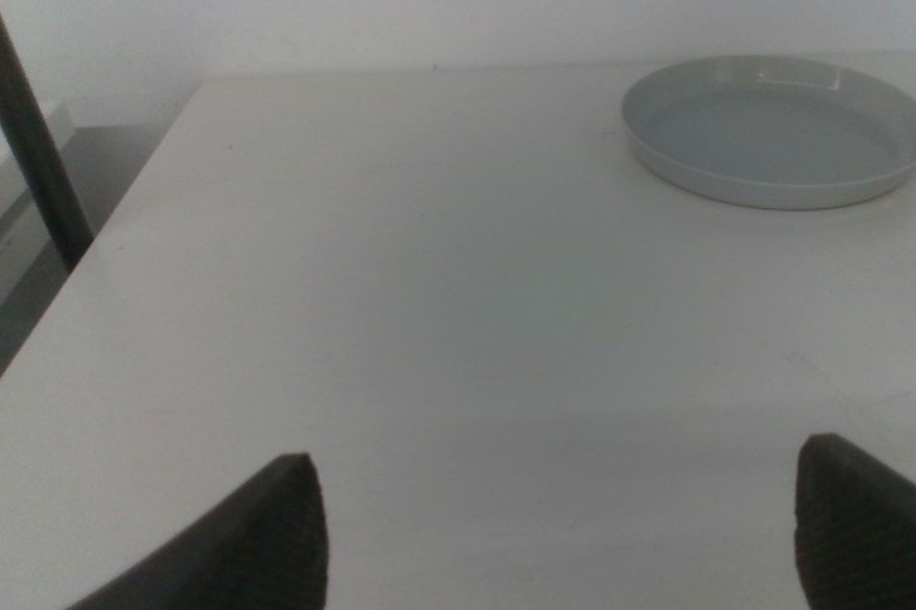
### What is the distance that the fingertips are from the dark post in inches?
14.4 inches

